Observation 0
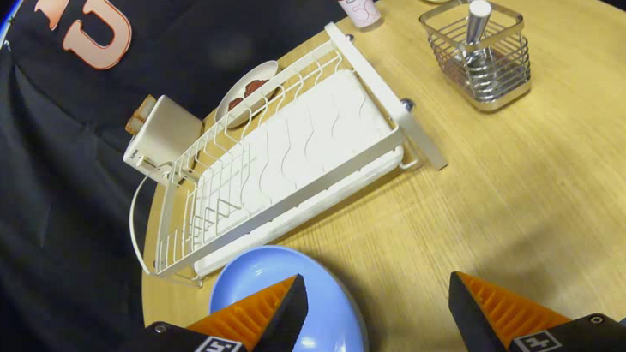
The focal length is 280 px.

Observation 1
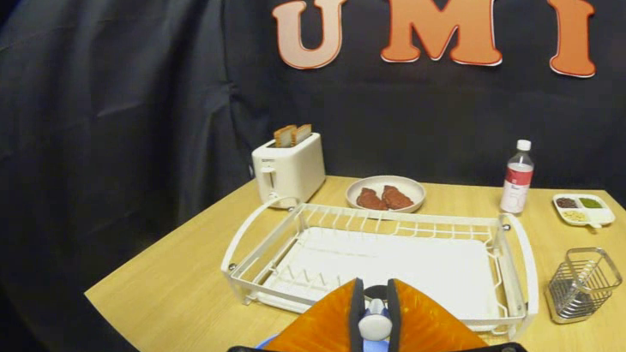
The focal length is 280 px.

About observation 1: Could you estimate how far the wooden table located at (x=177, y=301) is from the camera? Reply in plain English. It's about 38.0 centimetres away.
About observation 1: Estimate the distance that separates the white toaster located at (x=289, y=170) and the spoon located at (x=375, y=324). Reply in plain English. Straight line: 53.5 centimetres.
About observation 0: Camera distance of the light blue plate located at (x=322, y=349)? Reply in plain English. It's roughly 19.8 centimetres from the lens.
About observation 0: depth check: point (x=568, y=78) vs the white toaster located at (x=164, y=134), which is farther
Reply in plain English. Looks like the white toaster located at (x=164, y=134).
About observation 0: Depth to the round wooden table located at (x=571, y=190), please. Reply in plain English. Close to 13.5 centimetres.
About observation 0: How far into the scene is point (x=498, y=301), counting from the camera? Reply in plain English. 9.2 centimetres from the camera.
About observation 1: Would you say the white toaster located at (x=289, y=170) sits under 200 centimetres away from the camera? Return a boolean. true
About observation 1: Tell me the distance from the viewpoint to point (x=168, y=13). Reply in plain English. Estimated at 69.1 centimetres.
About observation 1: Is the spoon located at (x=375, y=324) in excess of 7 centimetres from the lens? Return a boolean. true
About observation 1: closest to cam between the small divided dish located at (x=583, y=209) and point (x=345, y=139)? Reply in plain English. the small divided dish located at (x=583, y=209)
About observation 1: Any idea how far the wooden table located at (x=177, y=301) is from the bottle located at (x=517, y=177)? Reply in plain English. About 69.5 centimetres apart.
